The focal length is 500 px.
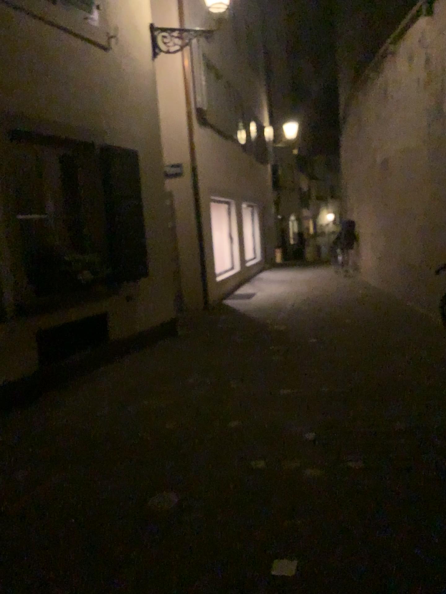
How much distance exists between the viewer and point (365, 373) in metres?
4.68

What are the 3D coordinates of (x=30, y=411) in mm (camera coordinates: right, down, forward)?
(-1613, 1013, 4227)

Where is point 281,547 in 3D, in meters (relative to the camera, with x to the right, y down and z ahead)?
(0.27, 1.20, 2.33)

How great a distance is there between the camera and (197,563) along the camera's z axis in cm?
230

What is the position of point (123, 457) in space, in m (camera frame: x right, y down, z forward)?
(-0.67, 1.12, 3.38)

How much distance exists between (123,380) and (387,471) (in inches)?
110

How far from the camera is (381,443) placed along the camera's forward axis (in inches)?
129

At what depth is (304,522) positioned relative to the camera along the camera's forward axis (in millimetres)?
2518

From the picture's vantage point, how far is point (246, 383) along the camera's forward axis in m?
4.79

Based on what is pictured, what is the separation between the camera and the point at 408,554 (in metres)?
2.24

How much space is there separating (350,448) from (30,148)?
380 cm

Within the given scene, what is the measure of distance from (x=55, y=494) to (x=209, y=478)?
0.90 m

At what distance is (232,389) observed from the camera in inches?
182

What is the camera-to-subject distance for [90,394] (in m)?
4.57

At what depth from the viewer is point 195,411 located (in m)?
4.17

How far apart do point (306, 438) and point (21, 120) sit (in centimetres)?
372
